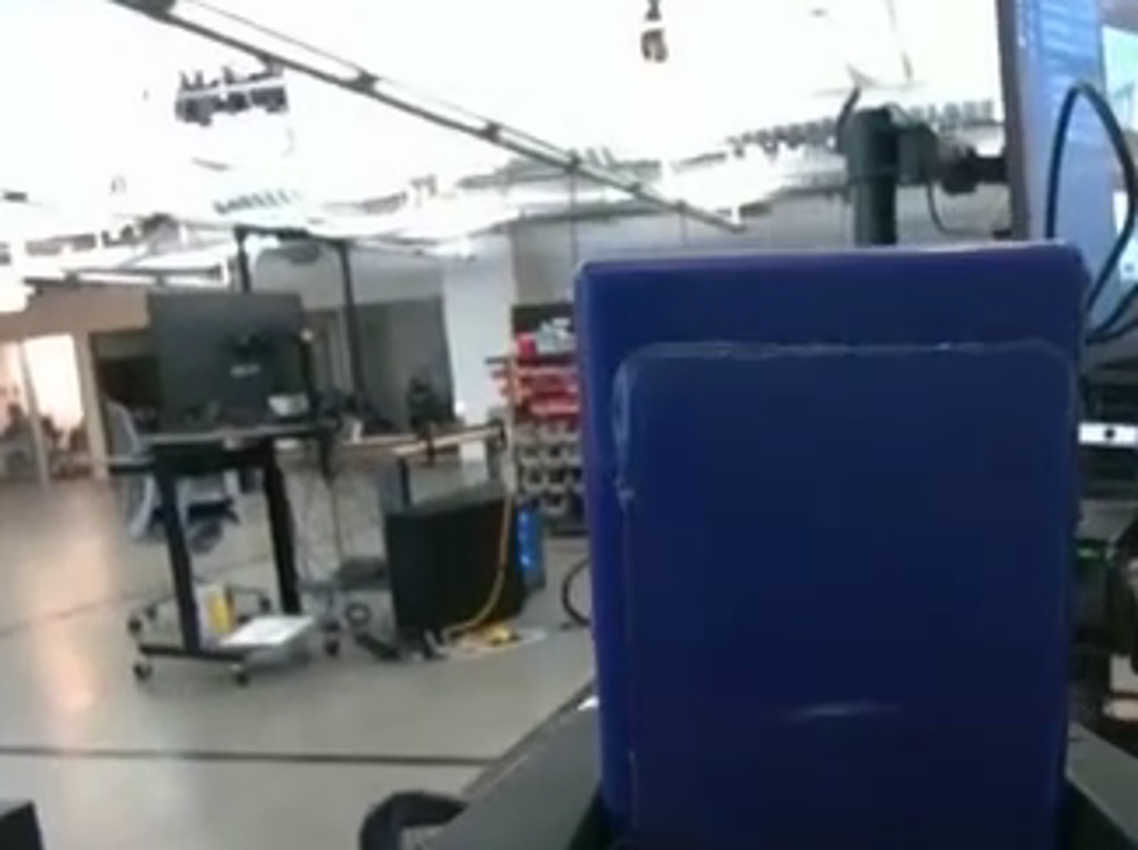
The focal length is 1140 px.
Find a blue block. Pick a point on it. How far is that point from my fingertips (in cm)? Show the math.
Where the fingertips would meet: pixel (819, 750), depth ≈ 11.0 cm
Blue block: pixel (831, 435), depth ≈ 7.9 cm
Ahead = object depth − fingertip depth = 7.9 − 11.0 = -3.1 cm
Right of the fingertips ≈ -0.2 cm
Down from the fingertips ≈ -2.7 cm
Distance = √(ahead² + right² + down²) = √((-3.1)² + (-0.2)² + (-2.7)²) = 4.1 cm
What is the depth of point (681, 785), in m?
0.08
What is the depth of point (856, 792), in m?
0.08
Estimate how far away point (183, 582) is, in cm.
427.2
